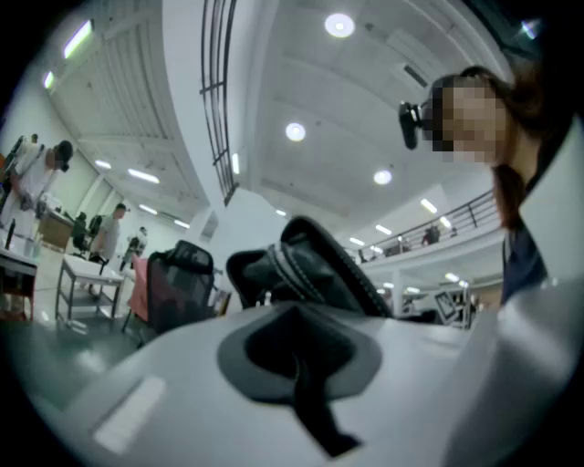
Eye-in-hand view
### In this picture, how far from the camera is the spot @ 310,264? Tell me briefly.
Roughly 11 cm.

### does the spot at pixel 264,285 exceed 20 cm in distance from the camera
no

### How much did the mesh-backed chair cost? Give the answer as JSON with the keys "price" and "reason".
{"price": null, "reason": "The photo doesn't show what the chair cost."}

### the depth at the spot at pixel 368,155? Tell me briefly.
Maybe 373 cm.

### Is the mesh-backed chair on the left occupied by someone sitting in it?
No, it's empty.

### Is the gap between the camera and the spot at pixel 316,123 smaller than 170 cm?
no

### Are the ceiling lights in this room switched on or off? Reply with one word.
On

